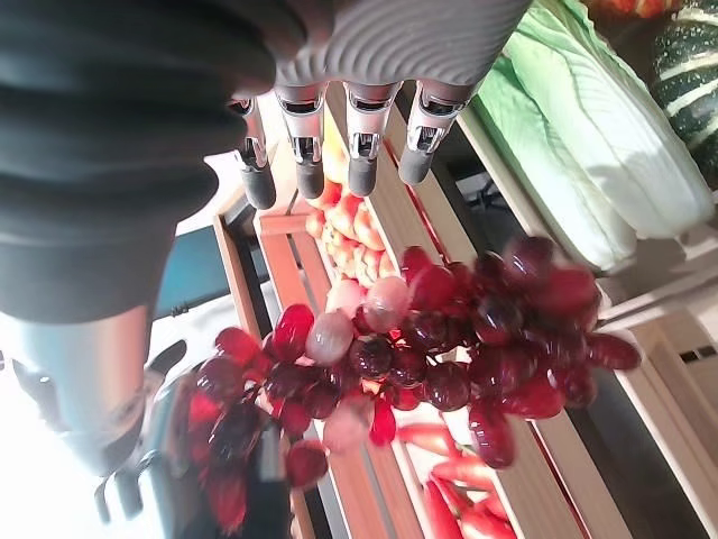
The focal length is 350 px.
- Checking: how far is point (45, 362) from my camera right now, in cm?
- It's 5.5 cm away.
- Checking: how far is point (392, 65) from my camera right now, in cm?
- It's 8.1 cm away.
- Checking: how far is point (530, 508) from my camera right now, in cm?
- It's 30.8 cm away.
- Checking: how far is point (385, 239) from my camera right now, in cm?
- It's 38.8 cm away.
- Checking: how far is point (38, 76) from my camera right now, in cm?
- It's 3.8 cm away.
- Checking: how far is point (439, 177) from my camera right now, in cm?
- It's 47.0 cm away.
